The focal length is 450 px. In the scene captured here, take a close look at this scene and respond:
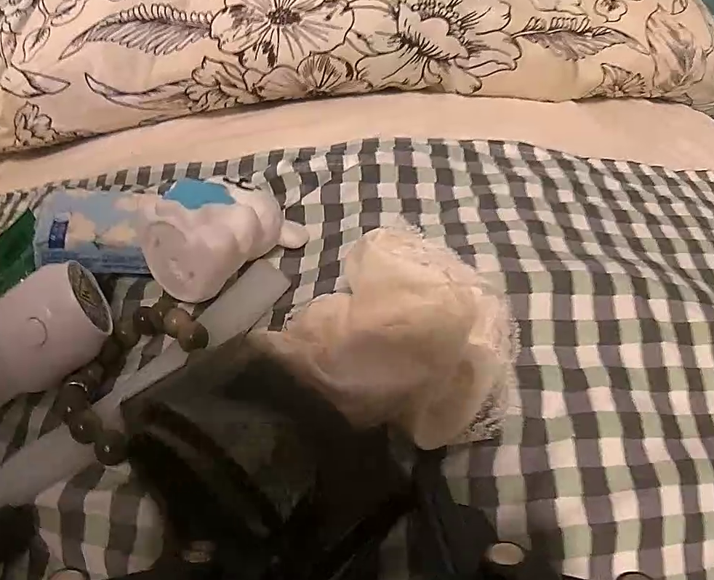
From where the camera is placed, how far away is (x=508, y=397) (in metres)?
0.144

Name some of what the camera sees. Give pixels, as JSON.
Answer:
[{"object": "cream mesh pouf", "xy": [426, 344]}]

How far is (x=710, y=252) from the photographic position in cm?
18.4

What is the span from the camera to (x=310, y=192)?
0.739ft

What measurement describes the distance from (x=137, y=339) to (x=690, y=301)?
242mm

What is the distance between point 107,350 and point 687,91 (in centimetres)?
54.4

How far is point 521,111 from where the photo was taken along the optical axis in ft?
1.034

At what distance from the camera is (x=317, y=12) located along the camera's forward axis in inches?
11.33

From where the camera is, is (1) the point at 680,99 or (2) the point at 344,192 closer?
(2) the point at 344,192

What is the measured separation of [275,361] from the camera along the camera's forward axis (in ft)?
0.366

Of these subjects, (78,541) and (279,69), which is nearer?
(78,541)

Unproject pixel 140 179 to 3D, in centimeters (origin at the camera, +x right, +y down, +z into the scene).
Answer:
(-14.1, -7.7, 26.7)

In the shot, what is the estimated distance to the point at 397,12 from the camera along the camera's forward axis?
290 mm

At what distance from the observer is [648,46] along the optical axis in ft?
1.005

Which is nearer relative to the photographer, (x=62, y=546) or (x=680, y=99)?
(x=62, y=546)

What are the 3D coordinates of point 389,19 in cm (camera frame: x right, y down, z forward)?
(2.4, -20.3, 29.2)

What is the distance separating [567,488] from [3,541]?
0.601 feet

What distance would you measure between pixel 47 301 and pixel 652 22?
0.504 m
